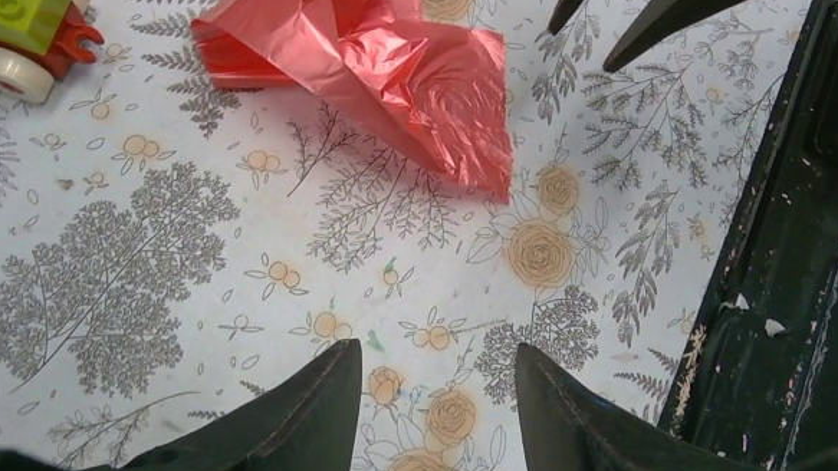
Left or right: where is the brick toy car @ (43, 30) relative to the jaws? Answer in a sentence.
In this image, the brick toy car @ (43, 30) sits on the gripper's left.
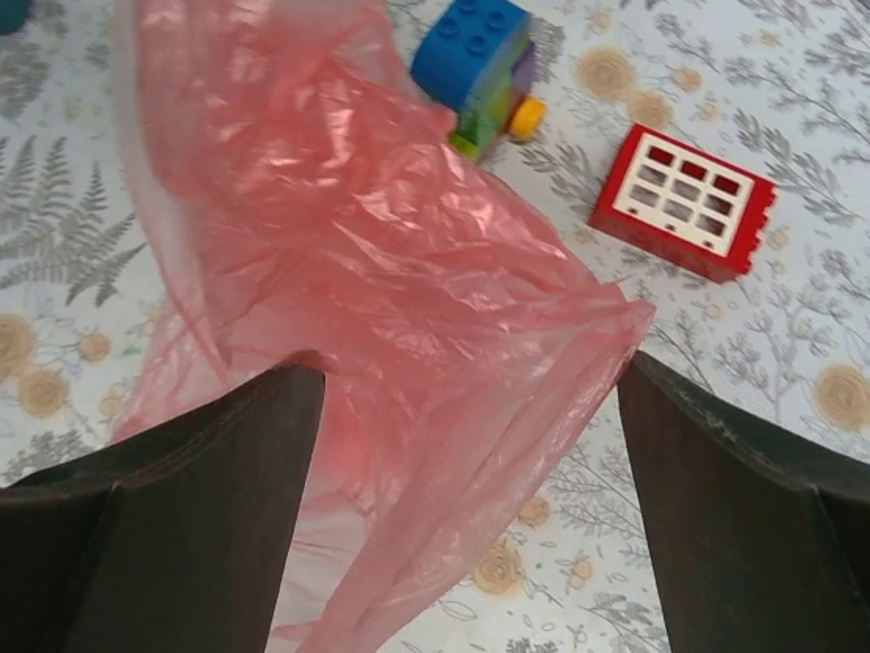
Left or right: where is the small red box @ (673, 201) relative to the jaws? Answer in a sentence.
In this image, the small red box @ (673, 201) sits on the gripper's right.
